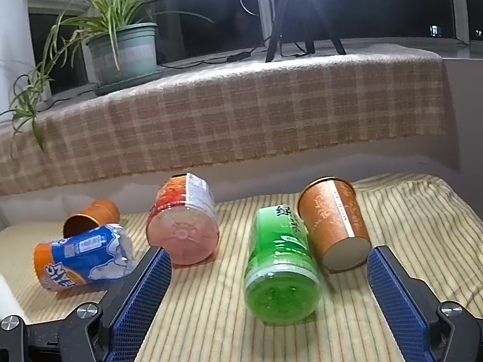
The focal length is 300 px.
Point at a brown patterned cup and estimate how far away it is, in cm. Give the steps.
Pixel: (327, 207)
Edges: (308, 232), (361, 215)
Span in pixels = √((361 - 308)² + (232 - 215)²) = 56 px
Actual span ≈ 5.6 cm
Distance = focal length × actual span / span in pixels = 300 × 5.6 / 56 = 30.0 cm
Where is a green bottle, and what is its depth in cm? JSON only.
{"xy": [281, 286], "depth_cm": 21.7}
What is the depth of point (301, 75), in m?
0.393
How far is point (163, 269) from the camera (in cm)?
10.3
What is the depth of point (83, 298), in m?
0.273
